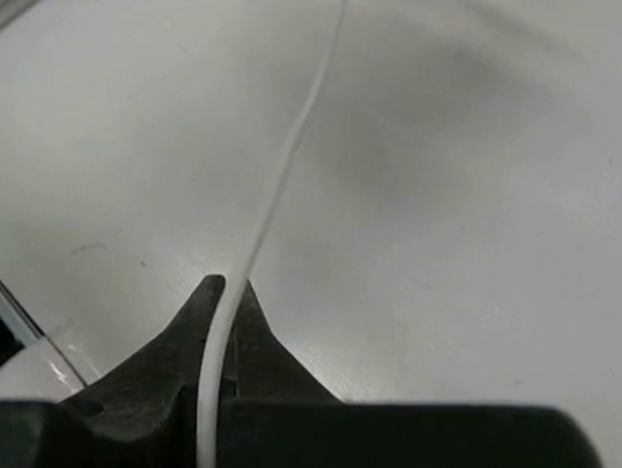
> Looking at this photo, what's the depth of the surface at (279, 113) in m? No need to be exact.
about 0.51 m
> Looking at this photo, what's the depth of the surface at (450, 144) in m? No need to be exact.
about 0.48 m
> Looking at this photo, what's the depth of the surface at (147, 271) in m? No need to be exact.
about 0.46 m
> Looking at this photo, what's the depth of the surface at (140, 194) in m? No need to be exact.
about 0.49 m
